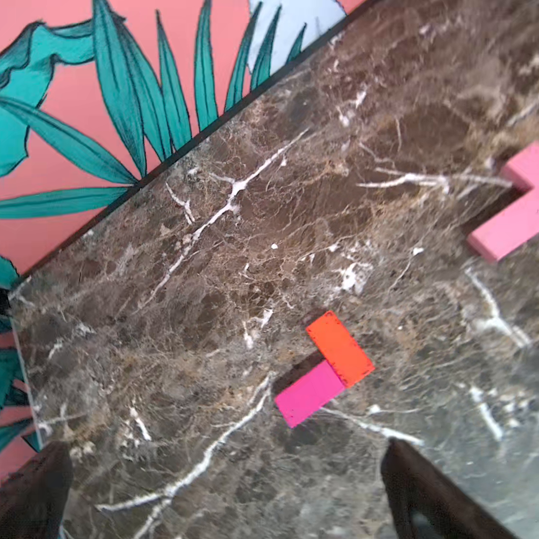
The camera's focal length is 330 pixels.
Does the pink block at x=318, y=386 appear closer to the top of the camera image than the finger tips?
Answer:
yes
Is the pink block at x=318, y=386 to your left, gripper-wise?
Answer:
no
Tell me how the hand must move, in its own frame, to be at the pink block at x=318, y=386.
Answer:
right 8.5cm, down 13.1cm, forward 15.8cm
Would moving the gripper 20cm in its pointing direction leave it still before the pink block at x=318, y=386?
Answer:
no
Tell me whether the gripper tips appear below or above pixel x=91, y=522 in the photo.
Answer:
above
